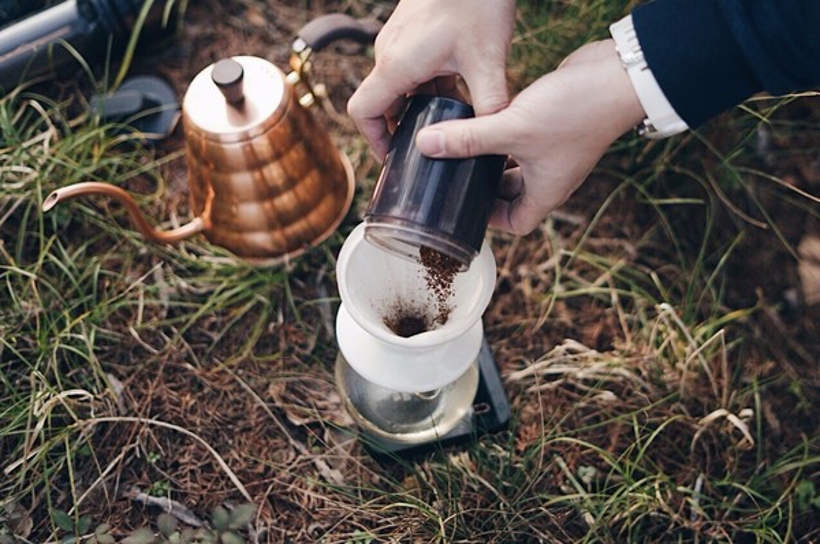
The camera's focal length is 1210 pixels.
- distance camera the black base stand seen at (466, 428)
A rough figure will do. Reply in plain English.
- From where the picture was taken, the black base stand seen at (466, 428) is about 94 cm away.
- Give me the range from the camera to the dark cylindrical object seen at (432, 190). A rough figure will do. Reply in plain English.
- The distance from the camera to the dark cylindrical object seen at (432, 190) comes out to 74 cm.
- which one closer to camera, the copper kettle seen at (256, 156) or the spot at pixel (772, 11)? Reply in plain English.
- Between the copper kettle seen at (256, 156) and the spot at pixel (772, 11), the one more in the foreground is the spot at pixel (772, 11).
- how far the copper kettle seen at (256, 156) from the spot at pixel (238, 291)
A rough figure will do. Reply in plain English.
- The copper kettle seen at (256, 156) and the spot at pixel (238, 291) are 16 cm apart.
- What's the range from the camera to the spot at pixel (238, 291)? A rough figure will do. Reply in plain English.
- The scene depth at the spot at pixel (238, 291) is 102 cm.
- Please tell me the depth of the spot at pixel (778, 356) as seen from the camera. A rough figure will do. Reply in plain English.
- In camera coordinates, the spot at pixel (778, 356) has a depth of 103 cm.
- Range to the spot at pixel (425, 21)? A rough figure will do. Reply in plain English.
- The scene depth at the spot at pixel (425, 21) is 80 cm.
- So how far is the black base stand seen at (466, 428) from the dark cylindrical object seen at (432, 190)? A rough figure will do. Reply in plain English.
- The vector from the black base stand seen at (466, 428) to the dark cylindrical object seen at (432, 190) has a length of 27 cm.
